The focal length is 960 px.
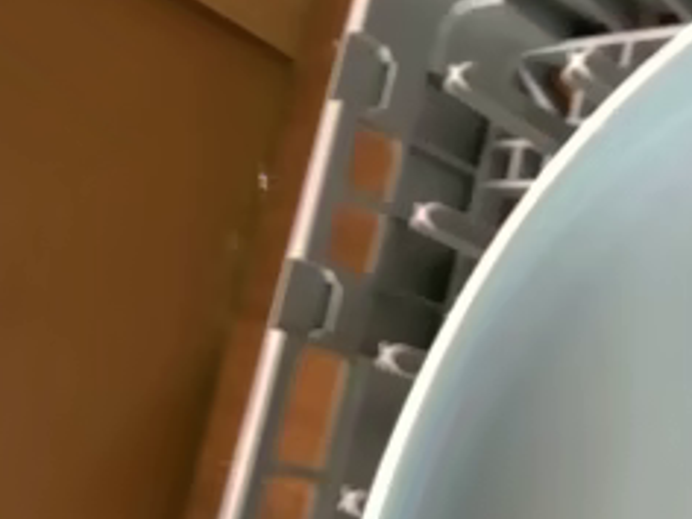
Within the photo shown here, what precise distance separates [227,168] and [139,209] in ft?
0.21

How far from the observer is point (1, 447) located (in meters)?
0.51

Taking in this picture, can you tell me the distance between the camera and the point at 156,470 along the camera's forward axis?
557 millimetres

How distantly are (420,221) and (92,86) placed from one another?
0.25 meters

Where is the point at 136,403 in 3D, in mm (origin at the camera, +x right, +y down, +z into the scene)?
(-123, 85, 552)

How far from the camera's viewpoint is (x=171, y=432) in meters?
0.56

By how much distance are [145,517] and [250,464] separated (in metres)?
0.21

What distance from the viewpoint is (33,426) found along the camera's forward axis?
0.52 m

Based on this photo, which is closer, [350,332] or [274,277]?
[350,332]

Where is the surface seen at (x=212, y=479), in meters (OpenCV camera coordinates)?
(-0.078, 0.129, 0.545)

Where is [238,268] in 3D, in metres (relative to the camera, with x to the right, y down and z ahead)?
(-0.066, 0.006, 0.589)

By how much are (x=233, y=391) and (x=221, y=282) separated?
71 mm

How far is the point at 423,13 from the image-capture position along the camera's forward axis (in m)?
0.39

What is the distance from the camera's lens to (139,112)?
561 millimetres

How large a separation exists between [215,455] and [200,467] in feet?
0.05

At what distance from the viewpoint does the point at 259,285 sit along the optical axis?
0.57m

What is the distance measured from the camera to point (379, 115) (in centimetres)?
39.4

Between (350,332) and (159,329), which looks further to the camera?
(159,329)

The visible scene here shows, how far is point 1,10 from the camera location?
0.52 m

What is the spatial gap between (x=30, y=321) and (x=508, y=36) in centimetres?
29.6

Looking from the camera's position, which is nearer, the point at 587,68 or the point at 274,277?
the point at 587,68
